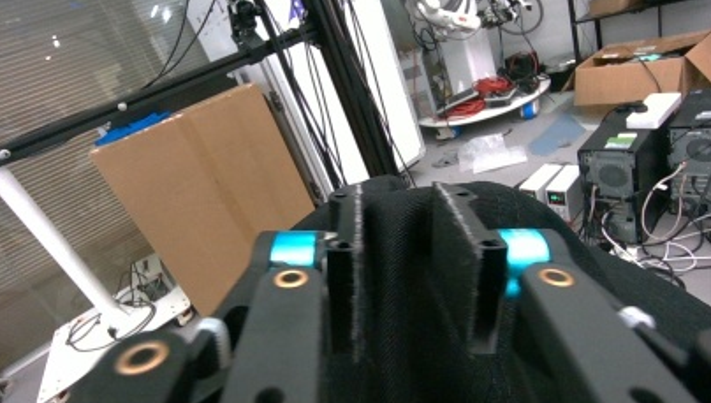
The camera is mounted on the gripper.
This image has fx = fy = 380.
Query: Taking depth into account, what's the distance between the surface at column 307, row 180 and the surface at column 21, row 55? A rough figure will do.
Result: 159 cm
Query: camera to the surface at column 217, row 129 longer than camera to the surface at column 576, row 60? Answer yes or no.
Result: no
Query: Report the point-to-point distance between the surface at column 576, row 60 and the surface at column 217, row 129. A rough figure will do.
Result: 246 cm
Query: Could you work out the distance between the surface at column 446, row 85 and the surface at column 120, row 58? A rough figure will do.
Result: 213 cm
Query: Let me know the depth of the surface at column 446, row 85. A rough figure will do.
Result: 285 cm
Query: Tell me the distance between the camera and the surface at column 307, row 180. A rough figure will do.
Result: 200 cm
